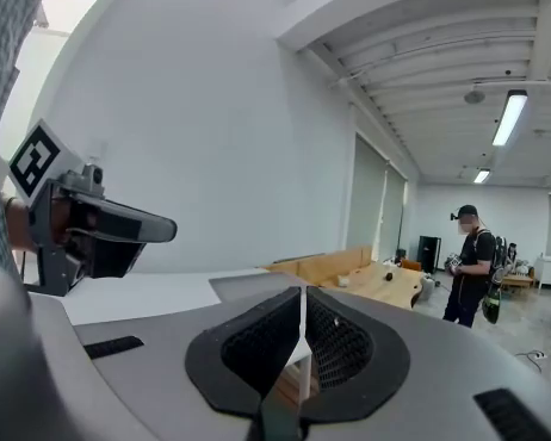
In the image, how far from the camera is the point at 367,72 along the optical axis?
1364 millimetres

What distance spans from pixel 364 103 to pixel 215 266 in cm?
225.9

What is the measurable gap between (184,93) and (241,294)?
995mm

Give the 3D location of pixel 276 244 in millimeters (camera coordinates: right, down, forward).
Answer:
(3, 177, 1303)

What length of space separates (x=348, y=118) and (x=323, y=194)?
3.253ft

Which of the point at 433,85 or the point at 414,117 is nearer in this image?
the point at 433,85

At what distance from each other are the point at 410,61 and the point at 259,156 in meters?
1.709

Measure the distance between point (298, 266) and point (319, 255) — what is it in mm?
304

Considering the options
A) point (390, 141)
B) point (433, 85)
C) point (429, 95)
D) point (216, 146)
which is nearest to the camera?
point (216, 146)

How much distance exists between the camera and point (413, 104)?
5.243 feet

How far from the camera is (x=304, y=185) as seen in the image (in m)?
1.410

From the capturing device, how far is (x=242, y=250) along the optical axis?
3.733 feet

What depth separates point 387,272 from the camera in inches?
78.40

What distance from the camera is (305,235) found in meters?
1.503

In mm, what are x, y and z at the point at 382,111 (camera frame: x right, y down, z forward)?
(1470, -1528, 1983)

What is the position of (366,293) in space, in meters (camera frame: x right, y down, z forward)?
(0.764, 0.650, 1.391)

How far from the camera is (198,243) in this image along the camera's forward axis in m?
0.956

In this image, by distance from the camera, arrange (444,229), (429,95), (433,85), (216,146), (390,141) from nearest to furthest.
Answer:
(216,146) < (433,85) < (429,95) < (390,141) < (444,229)

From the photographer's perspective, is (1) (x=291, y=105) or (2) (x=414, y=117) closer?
(1) (x=291, y=105)

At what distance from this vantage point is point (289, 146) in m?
1.256

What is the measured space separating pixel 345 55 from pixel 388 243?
3.854m

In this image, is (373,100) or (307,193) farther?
(373,100)

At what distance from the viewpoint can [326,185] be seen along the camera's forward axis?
1589 millimetres
